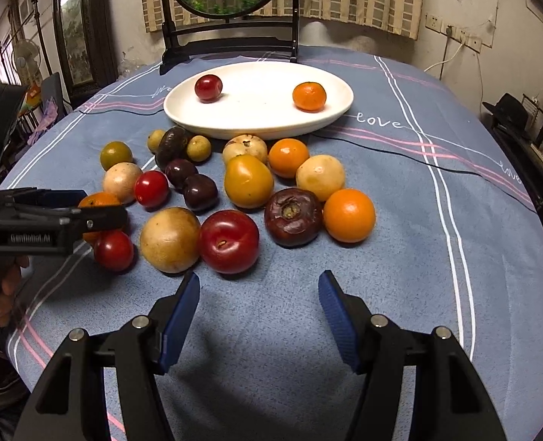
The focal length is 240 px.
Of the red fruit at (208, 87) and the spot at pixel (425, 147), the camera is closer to the spot at pixel (425, 147).
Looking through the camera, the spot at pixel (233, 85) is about 0.34m away.
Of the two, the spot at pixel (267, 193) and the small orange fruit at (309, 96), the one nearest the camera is the spot at pixel (267, 193).
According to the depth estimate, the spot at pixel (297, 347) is 0.12m from the camera.
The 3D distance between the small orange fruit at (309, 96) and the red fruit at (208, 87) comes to 0.14m.
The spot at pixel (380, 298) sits 0.14m from the camera.
